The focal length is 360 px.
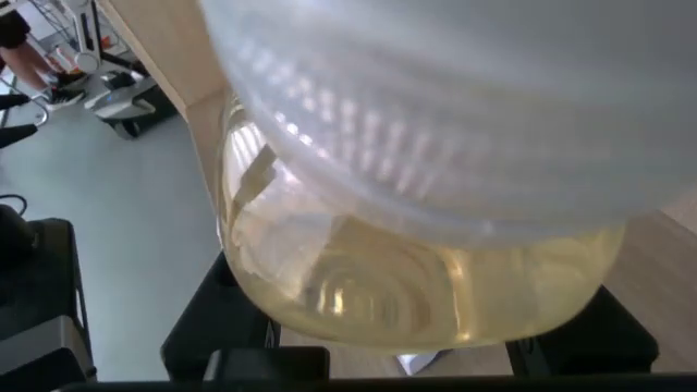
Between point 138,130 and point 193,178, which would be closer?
point 193,178

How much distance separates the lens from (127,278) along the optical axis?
1.543 meters

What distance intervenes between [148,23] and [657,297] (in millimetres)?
870

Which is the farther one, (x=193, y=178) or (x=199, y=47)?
(x=193, y=178)

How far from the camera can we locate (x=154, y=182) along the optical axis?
6.278 ft

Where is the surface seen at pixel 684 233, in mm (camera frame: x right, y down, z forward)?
(368, 45, 384)

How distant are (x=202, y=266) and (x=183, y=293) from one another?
0.127 meters

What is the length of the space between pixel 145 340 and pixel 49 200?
1305 millimetres

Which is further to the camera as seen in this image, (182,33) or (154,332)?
(154,332)

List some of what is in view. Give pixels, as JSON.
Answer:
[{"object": "bottle", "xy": [425, 207]}]

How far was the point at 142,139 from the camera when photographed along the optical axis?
7.197ft

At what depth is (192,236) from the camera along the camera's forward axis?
1607mm

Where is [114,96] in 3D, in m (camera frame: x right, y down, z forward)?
(-1.465, -0.605, 2.192)

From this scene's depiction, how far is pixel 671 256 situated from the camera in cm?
37.5

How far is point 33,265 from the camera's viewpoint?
48.5 centimetres

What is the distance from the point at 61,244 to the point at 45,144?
2649 mm

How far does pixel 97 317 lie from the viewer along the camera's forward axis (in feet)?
4.777

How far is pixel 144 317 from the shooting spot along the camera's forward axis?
1406 millimetres
